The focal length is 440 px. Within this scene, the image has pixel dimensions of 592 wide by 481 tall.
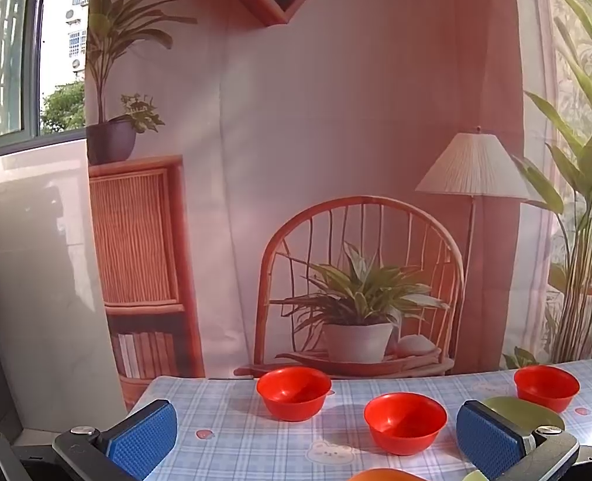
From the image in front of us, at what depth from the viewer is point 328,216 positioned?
0.816 meters

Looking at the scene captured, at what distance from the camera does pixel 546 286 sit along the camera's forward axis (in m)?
0.845

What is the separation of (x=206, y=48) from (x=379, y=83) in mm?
325

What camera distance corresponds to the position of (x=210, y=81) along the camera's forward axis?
768 mm

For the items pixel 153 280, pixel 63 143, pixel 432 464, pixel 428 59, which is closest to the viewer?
pixel 432 464

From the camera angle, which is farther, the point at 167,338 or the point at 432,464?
the point at 167,338

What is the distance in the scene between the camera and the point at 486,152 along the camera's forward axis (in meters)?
0.784

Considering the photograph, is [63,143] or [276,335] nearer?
[276,335]

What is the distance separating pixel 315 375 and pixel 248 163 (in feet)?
1.298

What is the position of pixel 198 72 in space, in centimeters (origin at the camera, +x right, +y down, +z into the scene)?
(-18.1, -31.7, 76.6)

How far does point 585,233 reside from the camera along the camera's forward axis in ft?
2.672

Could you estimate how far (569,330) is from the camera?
2.825ft

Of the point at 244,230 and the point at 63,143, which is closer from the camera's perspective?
the point at 244,230

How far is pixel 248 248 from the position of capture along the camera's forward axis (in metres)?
0.832

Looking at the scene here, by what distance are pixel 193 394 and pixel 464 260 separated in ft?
1.903

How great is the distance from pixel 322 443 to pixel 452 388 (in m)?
0.278

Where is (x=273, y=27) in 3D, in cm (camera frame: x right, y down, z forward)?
(-4.4, -39.9, 74.8)

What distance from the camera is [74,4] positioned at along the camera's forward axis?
1.234 meters

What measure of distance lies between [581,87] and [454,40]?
0.306 m

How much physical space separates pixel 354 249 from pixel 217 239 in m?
0.260

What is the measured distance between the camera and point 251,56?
2.491ft

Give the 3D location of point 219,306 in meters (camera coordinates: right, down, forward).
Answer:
(-0.152, 0.128, 0.855)

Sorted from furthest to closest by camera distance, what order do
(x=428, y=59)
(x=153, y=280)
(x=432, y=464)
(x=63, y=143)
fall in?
(x=63, y=143)
(x=153, y=280)
(x=428, y=59)
(x=432, y=464)
